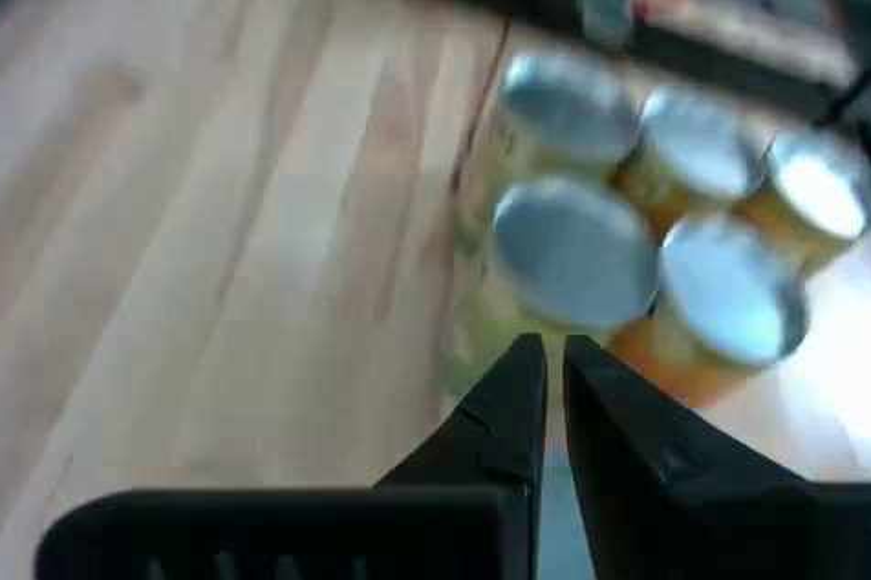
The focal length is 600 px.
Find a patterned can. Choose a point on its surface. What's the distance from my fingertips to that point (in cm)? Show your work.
Where the fingertips would meet: at (567, 367), depth ≈ 10.9 cm
Patterned can: at (815, 205), depth ≈ 27.3 cm
Ahead = object depth − fingertip depth = 27.3 − 10.9 = 16.4 cm
Right of the fingertips ≈ 13.1 cm
Down from the fingertips ≈ -4.6 cm
Total distance = √(ahead² + right² + down²) = √(16.4² + 13.1² + (-4.6)²) = 21.5 cm
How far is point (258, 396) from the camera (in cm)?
28.3
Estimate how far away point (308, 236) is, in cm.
33.7
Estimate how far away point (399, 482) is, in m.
0.059
